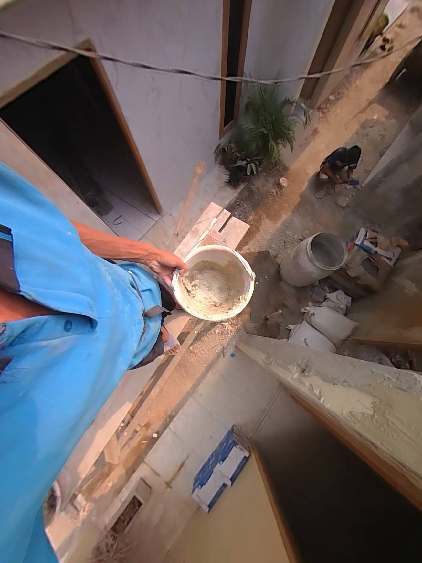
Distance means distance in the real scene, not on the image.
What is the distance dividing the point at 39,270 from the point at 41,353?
77 mm

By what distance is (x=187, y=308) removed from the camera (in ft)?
1.90

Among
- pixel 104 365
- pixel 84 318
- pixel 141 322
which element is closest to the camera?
pixel 84 318

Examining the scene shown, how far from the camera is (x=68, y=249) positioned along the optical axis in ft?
0.75

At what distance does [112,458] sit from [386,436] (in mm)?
2134

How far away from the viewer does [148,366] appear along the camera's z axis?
130.9 cm

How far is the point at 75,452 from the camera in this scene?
1.21 meters

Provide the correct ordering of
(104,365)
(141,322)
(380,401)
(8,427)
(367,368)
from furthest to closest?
(367,368), (380,401), (141,322), (104,365), (8,427)

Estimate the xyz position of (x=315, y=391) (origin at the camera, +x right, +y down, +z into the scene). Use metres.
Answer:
(0.400, 0.421, 0.741)

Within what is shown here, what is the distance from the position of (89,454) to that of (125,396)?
0.39 meters

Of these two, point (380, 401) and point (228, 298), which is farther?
point (228, 298)

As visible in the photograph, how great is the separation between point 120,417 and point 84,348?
141.8 cm

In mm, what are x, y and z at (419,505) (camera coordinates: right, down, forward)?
(1188, 1274, 1097)

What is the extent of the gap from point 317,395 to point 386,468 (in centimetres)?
117.7

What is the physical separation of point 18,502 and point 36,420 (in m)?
0.05

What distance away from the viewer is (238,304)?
60.1 centimetres

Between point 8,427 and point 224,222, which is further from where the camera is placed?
point 224,222

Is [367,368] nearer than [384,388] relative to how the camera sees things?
No

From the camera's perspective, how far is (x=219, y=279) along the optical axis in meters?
0.77

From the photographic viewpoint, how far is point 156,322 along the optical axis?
54.5 cm

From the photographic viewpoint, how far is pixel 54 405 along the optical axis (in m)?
0.18

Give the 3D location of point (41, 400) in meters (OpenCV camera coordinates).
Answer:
(-0.151, 0.106, 0.172)

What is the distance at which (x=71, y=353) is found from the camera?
210 mm
